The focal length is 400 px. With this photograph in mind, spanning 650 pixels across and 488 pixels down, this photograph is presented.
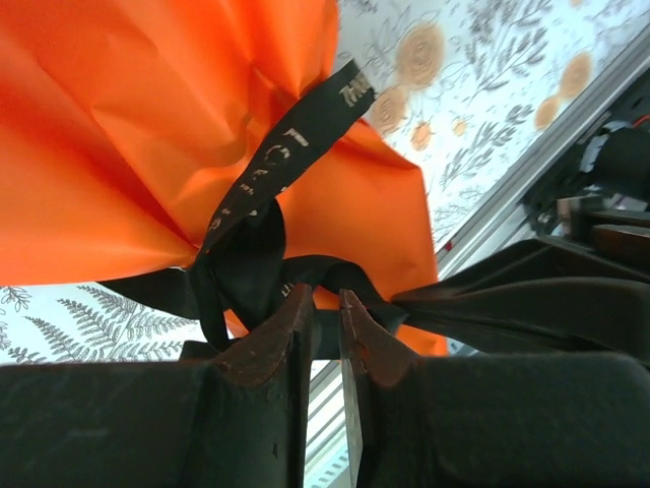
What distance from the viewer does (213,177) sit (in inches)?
6.72

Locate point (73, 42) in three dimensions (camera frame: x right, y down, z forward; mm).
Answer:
(-88, -72, 140)

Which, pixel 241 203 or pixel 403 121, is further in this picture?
pixel 403 121

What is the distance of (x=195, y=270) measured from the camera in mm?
163

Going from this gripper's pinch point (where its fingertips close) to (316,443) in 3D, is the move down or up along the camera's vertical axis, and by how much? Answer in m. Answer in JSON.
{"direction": "down", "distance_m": 0.186}

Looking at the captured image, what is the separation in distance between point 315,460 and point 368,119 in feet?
1.149

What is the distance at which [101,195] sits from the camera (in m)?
0.151

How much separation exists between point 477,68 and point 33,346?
0.346 meters

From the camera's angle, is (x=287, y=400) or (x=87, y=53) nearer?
(x=287, y=400)

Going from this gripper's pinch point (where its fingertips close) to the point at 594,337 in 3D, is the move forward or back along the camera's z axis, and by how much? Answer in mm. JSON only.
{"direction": "back", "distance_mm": 25}

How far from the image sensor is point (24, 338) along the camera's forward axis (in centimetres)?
22.3

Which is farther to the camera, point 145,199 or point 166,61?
point 145,199

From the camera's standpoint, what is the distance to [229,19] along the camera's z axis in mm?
153

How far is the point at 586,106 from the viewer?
1.230ft

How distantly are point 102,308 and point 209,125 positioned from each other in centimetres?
14.5

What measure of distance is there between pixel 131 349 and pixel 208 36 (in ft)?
0.654

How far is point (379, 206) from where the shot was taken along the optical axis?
0.685ft

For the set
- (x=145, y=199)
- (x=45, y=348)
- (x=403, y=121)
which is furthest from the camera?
(x=403, y=121)

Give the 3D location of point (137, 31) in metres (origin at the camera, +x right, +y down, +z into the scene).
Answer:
(-0.065, -0.075, 0.139)

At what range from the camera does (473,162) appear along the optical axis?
1.100ft

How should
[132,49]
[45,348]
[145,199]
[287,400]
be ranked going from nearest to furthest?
[287,400], [132,49], [145,199], [45,348]

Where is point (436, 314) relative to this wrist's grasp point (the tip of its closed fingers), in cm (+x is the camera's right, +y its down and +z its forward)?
(5.1, 1.3, 3.2)

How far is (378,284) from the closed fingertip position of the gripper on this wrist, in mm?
69

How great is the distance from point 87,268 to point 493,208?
0.342 m

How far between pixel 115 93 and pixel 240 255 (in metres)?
0.078

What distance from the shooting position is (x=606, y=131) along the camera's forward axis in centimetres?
38.8

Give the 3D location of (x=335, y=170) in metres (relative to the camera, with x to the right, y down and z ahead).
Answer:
(0.007, -0.038, 0.202)
